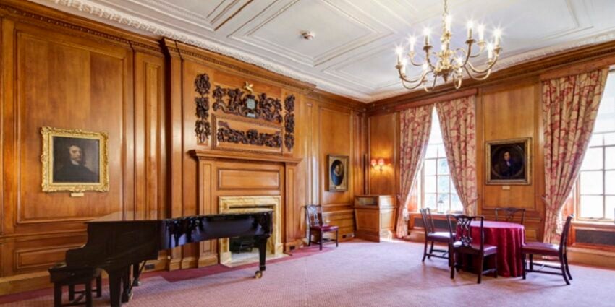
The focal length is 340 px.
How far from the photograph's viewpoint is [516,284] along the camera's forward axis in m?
4.32

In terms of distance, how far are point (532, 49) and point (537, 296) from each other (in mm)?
3914

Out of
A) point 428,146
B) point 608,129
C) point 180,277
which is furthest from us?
point 428,146

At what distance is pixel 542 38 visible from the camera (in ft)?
17.0

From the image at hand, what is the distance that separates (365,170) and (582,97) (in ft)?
14.9

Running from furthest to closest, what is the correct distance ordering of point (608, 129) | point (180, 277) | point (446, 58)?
point (608, 129) > point (180, 277) > point (446, 58)

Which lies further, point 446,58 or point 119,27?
point 119,27

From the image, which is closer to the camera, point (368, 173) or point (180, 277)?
point (180, 277)

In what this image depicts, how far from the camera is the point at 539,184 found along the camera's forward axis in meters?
5.88

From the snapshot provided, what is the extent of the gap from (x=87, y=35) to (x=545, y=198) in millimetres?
7431

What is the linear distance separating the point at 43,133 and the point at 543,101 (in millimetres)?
7535

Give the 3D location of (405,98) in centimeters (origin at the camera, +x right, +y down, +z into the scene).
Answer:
(232, -130, 802)

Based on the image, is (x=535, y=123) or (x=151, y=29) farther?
(x=535, y=123)

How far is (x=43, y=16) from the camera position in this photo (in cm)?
415

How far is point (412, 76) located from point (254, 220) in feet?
15.0

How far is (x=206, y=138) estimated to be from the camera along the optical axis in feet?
17.8

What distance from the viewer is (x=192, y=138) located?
525 centimetres

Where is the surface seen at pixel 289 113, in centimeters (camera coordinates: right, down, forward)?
(-35, -79, 673)

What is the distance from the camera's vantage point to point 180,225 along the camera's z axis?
371 cm

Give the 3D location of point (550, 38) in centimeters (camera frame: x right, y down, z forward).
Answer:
(370, -175, 516)

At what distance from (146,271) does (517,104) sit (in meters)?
6.82

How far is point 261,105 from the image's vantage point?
6.26m

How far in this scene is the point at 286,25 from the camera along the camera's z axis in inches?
189
